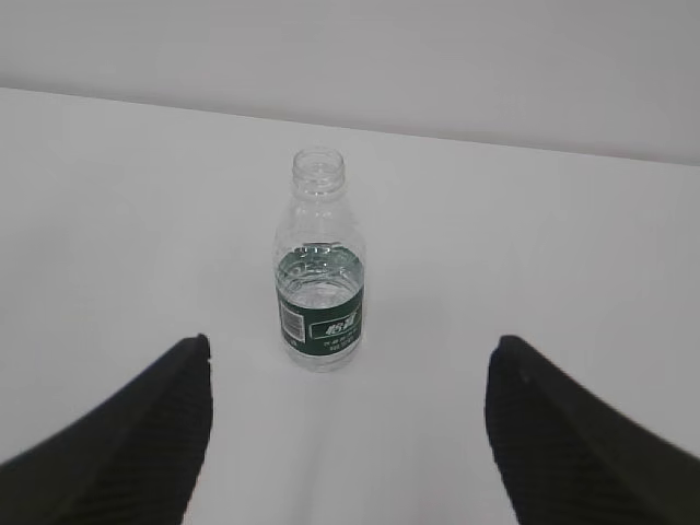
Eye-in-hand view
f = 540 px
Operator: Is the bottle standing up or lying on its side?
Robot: It is standing upright.
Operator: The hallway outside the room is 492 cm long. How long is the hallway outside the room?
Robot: The hallway is 492 cm long.
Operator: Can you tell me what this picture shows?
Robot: A clear plastic bottle with a dark green label stands on a plain pale surface, with two dark gripper fingers at the bottom corners.
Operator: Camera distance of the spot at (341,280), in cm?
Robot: About 33.7 cm
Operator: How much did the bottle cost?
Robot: The photo can't tell.
